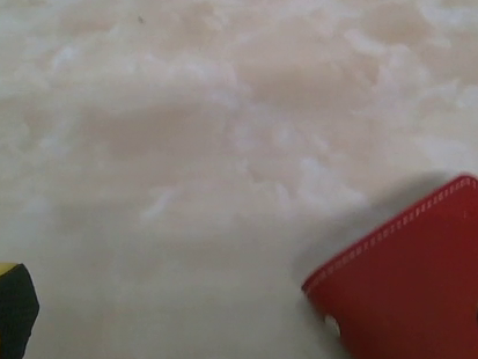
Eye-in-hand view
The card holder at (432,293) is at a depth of 14.1 cm.
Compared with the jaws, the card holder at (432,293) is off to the right.
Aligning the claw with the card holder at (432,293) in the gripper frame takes 5.6 cm right and 3.8 cm down.
